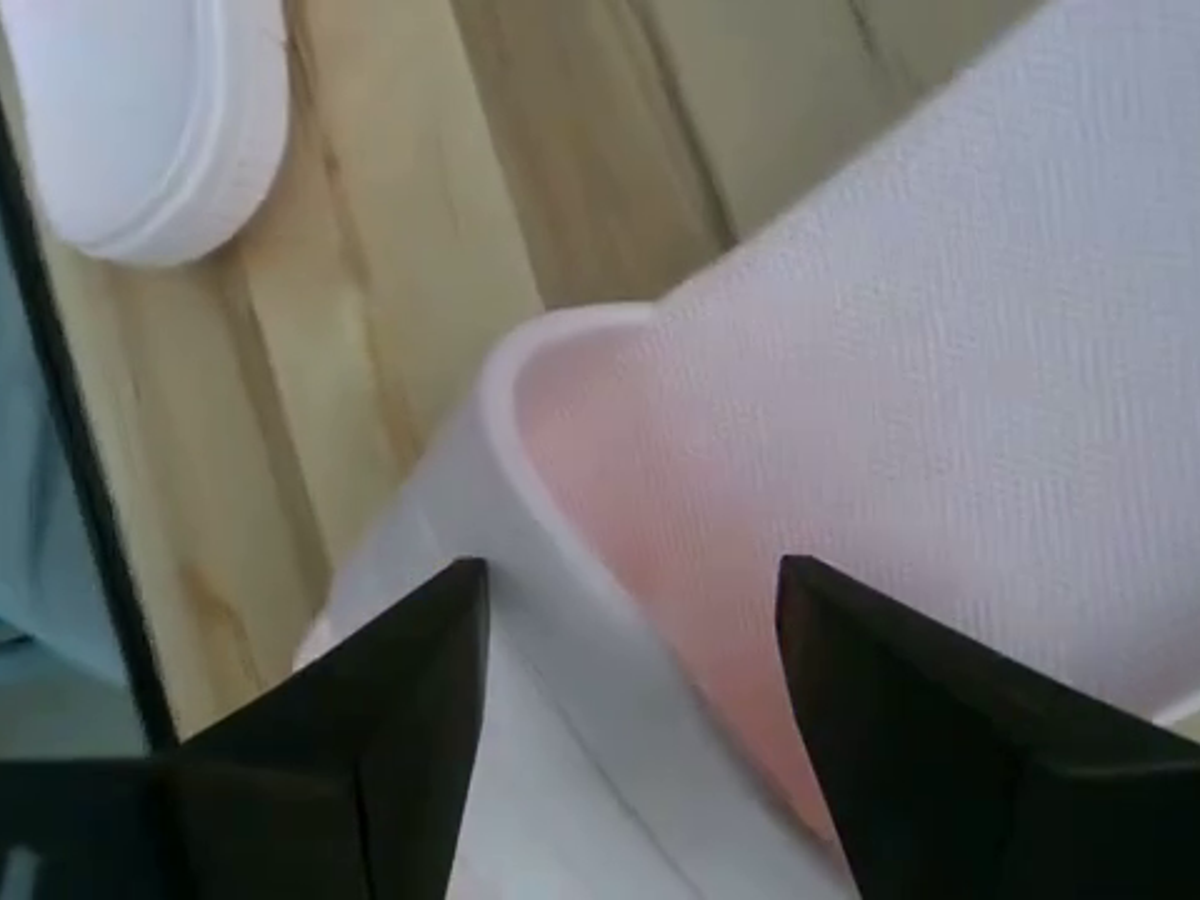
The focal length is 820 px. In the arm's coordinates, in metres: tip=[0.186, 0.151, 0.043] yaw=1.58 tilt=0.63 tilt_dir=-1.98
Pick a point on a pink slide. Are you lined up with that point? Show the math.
Pink slide: pixel (988, 391)
Where the gripper would land, going straight down: (647, 591)
Offset right in the image ≈ 0.034 m
Offset up in the image ≈ 0.027 m
Image right, in the arm's axes = (cos(yaw), sin(yaw)) = (cos(1.58), sin(1.58)) = (-0.009, 1.000)
Image up, in the arm's axes = (-sin(yaw), cos(yaw)) = (-1.000, -0.009)
Move = offset right × image right + offset up × image up = 0.034 × (-0.009, 1.000) + 0.027 × (-1.000, -0.009) = (-0.027, 0.034) m
New position = tip + move = (0.186, 0.151) + (-0.027, 0.034) = (0.159, 0.185) m
Length of the move = √((-0.027)² + 0.034²) = 0.043 m
Lined up (within 0.02 m)? 0.043 ≥ 0.02, so no
